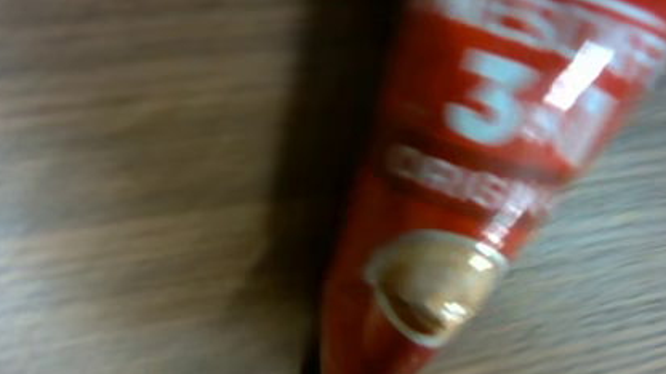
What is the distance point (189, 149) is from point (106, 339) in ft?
0.115

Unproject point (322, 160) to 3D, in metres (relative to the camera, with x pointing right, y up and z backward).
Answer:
(-0.001, 0.004, -0.071)

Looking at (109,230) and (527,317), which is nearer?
(109,230)

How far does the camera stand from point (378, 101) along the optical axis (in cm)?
5.8

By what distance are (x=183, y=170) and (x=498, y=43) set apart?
4.1 centimetres

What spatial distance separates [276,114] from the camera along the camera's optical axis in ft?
0.216

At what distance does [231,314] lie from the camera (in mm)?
82

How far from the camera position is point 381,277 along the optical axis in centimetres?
6.2

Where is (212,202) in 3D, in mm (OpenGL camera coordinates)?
(-16, -2, -71)

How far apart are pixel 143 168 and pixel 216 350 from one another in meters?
0.036

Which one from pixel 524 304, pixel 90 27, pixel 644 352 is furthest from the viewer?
pixel 644 352

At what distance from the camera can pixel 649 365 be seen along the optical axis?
4.85 inches

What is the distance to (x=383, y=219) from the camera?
0.060 m

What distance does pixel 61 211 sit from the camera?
0.066 m

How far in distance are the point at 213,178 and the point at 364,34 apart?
0.027 meters

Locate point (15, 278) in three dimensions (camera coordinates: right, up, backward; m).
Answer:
(-0.043, -0.012, -0.070)

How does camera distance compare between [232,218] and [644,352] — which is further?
[644,352]

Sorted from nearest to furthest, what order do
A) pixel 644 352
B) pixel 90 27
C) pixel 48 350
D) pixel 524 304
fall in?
pixel 90 27 < pixel 48 350 < pixel 524 304 < pixel 644 352

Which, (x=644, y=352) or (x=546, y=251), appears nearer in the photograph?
(x=546, y=251)

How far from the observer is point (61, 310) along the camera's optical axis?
7.4 centimetres

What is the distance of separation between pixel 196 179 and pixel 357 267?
0.95 inches

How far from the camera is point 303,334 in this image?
0.088 meters

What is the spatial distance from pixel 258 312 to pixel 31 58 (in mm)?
48
